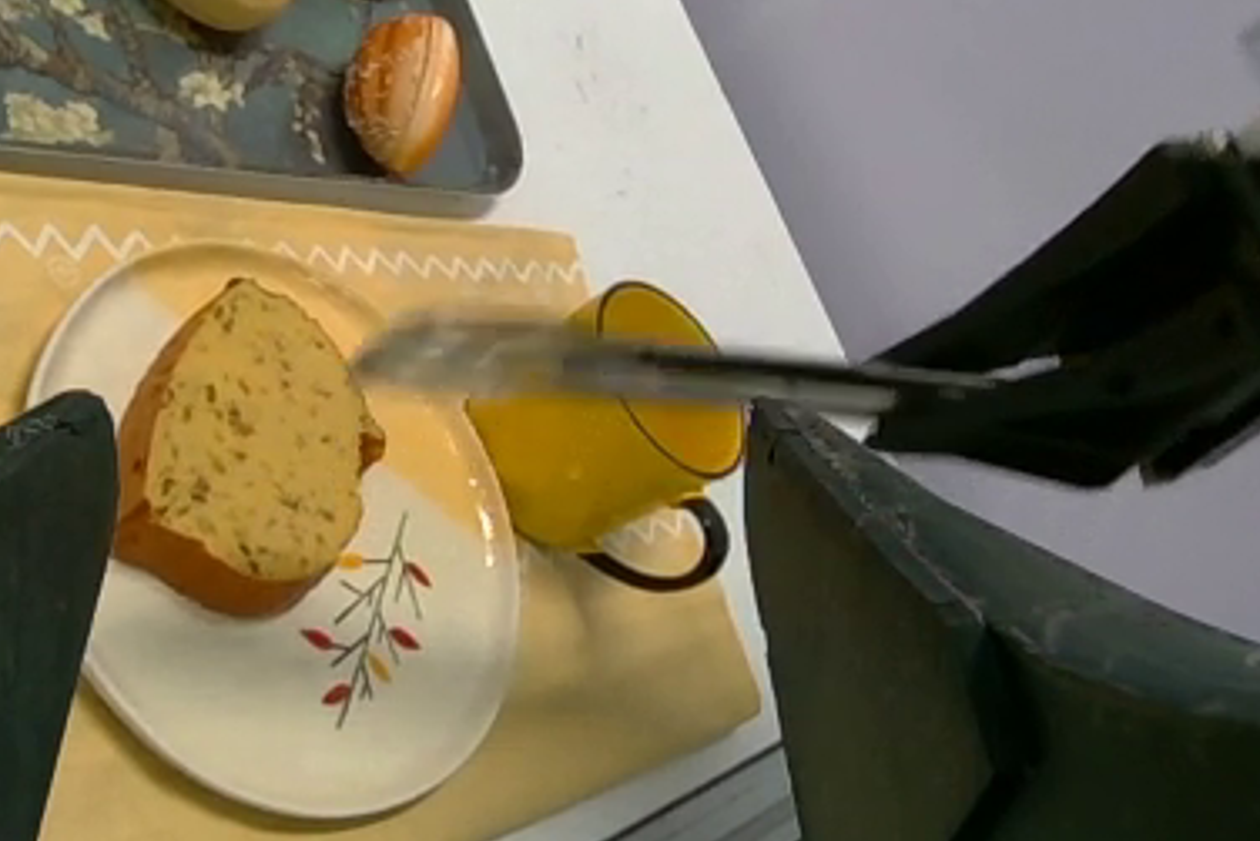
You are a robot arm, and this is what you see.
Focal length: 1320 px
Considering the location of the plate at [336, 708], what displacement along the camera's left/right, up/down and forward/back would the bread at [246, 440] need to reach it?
right by 2.9 cm, then down by 8.9 cm, then forward by 0.4 cm
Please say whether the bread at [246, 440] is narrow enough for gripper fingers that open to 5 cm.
no
